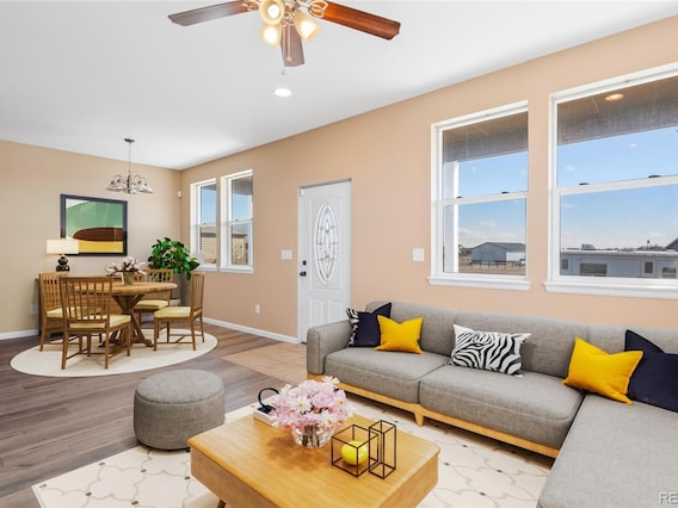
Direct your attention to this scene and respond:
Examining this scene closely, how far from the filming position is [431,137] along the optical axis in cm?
364

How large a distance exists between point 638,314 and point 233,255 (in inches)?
216

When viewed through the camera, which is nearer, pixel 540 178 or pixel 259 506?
pixel 259 506

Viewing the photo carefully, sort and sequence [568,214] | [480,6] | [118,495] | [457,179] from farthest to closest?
[457,179]
[568,214]
[480,6]
[118,495]

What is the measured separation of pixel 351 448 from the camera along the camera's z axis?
4.85 feet

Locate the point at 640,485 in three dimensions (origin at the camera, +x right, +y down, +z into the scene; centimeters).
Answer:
(111, 86, 134)

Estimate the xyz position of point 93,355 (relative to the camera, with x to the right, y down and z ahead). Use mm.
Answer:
(-2857, 1193, 4502)

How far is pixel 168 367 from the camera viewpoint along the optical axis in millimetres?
4068

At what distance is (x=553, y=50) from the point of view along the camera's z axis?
9.41 ft

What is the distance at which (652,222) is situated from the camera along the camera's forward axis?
259 cm

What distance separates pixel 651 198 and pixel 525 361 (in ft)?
4.85

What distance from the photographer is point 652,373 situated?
2.04m

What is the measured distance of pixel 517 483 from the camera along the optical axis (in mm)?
1995

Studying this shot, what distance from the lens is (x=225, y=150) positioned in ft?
19.5

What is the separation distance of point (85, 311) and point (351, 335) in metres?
2.92

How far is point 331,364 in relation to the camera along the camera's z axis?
3144 millimetres

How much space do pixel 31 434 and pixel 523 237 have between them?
3.98m

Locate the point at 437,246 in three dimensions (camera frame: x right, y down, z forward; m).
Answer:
(0.98, -0.08, 3.66)

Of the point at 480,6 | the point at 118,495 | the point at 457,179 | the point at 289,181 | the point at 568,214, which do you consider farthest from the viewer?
the point at 289,181

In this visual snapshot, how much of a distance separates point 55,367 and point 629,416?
5004mm

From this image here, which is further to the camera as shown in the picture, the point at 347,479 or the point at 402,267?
the point at 402,267

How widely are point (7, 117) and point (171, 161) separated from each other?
2.30 meters

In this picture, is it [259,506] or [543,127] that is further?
[543,127]
